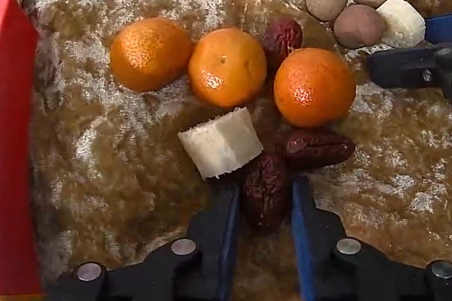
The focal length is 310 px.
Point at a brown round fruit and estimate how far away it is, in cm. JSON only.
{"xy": [357, 27], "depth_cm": 15.2}
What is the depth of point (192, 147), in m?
0.118
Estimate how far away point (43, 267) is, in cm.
8.6
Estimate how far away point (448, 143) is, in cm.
13.6
